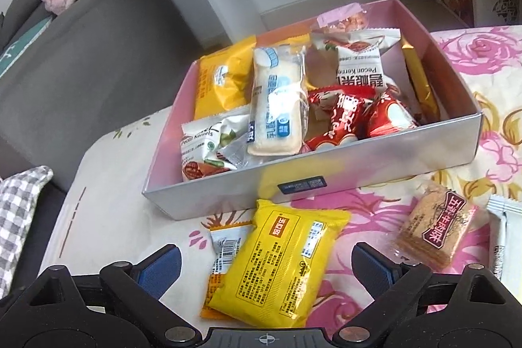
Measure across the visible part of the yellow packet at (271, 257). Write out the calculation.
Physical size ≈ 5.1 cm
Opposite edges: (243, 245), (323, 279)
Size in the image = sqrt((323 - 243)^2 + (279 - 245)^2) = 87 px
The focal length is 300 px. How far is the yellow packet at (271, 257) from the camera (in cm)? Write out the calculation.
Distance = focal length * physical size / size in the image = 300 * 5.1 / 87 = 17.6 cm
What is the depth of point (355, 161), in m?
0.176
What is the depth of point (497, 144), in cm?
16.9
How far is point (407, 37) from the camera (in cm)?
24.6
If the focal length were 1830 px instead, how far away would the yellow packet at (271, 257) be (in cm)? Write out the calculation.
Distance = focal length * physical size / size in the image = 1830 * 5.1 / 87 = 107.3 cm
